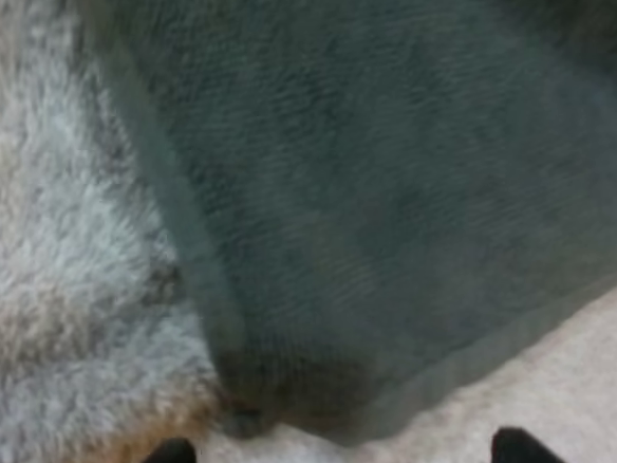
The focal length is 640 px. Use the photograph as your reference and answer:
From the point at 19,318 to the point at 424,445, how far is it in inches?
4.91

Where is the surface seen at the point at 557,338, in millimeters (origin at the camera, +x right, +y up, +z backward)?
(89, -38, -230)

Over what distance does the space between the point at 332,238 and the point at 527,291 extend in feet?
0.264

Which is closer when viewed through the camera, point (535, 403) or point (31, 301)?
point (31, 301)

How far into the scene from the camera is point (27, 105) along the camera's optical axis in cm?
14.4

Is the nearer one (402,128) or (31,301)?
(31,301)

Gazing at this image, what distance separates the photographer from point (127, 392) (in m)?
0.154

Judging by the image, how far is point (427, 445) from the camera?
20.1 cm

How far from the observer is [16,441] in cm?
14.2

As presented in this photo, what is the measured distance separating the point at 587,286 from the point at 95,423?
17.5 centimetres

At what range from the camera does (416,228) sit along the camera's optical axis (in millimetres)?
194

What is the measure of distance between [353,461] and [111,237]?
0.312 ft

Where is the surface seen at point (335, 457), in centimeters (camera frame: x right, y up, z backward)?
(0.8, -6.5, -18.4)

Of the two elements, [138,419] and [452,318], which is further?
[452,318]

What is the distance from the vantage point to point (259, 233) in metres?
0.167

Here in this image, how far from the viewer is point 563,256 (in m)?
0.226

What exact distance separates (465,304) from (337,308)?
0.048m

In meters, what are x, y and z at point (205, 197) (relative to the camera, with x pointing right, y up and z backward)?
(-0.026, 0.009, -0.160)

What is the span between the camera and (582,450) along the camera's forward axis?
0.239 m

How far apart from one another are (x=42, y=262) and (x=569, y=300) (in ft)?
0.579

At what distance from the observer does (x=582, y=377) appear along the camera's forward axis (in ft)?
0.781
